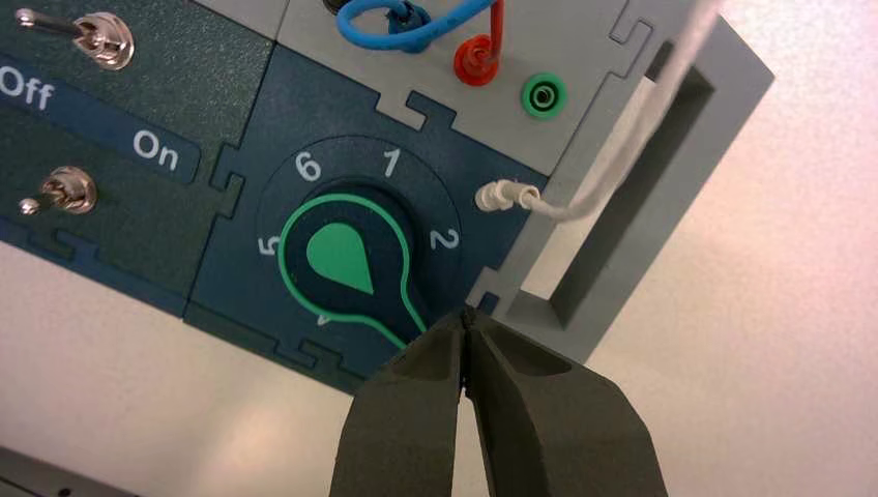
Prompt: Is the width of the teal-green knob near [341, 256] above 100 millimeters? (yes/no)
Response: no

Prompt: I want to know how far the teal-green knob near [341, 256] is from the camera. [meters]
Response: 0.14 meters

